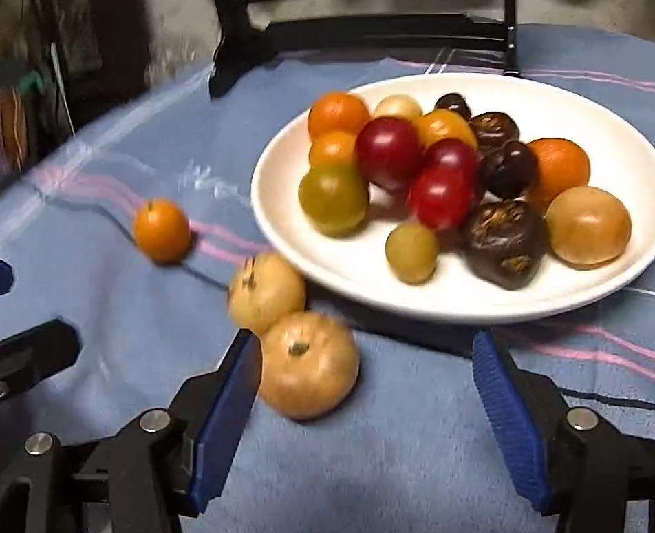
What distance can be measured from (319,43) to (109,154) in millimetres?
273

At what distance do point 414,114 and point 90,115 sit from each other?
177.4 centimetres

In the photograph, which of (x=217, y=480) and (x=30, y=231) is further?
(x=30, y=231)

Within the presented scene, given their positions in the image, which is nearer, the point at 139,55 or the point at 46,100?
the point at 139,55

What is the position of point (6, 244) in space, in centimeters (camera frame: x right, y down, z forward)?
(-30.4, -1.2, 31.4)

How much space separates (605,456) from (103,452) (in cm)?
9.8

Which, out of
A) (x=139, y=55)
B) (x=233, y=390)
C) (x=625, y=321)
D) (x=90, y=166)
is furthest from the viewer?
(x=139, y=55)

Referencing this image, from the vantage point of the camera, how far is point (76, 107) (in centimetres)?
156.6

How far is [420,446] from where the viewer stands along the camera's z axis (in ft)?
0.504

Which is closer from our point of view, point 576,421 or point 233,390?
point 576,421

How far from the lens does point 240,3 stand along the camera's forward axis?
1.496 ft

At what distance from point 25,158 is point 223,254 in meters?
1.897

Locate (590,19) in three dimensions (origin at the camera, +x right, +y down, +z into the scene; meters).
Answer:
(0.630, -0.592, 0.749)

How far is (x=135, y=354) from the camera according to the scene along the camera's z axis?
21.1 centimetres

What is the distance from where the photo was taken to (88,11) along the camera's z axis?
47.03 inches

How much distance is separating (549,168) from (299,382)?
0.547 ft

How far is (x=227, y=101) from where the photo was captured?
0.436 m

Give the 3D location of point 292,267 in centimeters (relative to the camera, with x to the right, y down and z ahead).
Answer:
(-1.7, 0.1, 19.9)

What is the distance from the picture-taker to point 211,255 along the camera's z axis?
0.846 feet

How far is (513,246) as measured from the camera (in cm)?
17.8

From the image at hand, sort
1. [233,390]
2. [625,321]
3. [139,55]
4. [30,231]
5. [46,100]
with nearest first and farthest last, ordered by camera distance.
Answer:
[233,390] < [625,321] < [30,231] < [139,55] < [46,100]

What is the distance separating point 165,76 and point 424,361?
4.439ft

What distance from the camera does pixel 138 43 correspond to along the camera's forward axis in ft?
4.288
